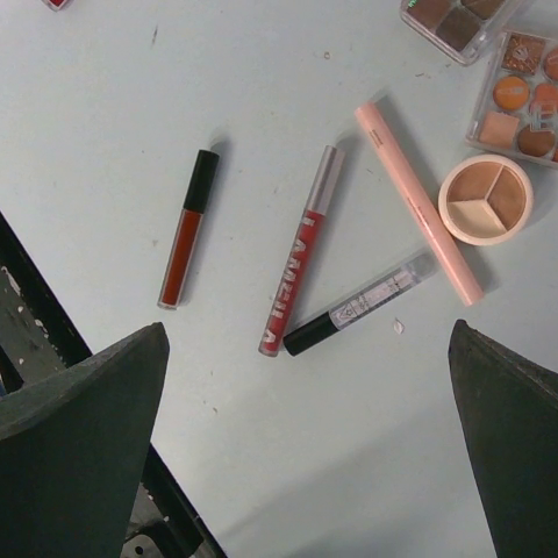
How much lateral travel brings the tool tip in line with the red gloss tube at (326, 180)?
right 0.011m
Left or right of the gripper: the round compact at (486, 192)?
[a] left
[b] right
b
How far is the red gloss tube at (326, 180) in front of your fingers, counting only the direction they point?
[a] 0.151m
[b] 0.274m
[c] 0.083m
a
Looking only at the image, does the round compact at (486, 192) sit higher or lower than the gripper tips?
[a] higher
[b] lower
a
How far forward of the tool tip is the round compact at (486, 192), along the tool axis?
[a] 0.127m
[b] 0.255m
a
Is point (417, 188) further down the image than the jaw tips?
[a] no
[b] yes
a
